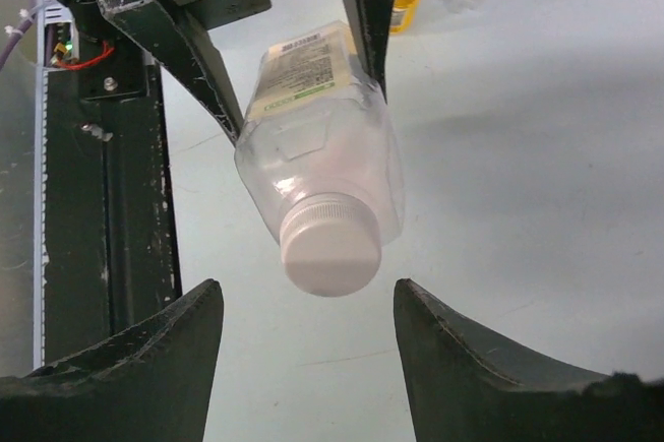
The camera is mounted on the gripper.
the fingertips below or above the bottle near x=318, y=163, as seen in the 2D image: below
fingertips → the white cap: 1.0in
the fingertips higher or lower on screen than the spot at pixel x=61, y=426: higher
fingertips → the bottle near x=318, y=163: 2.3in
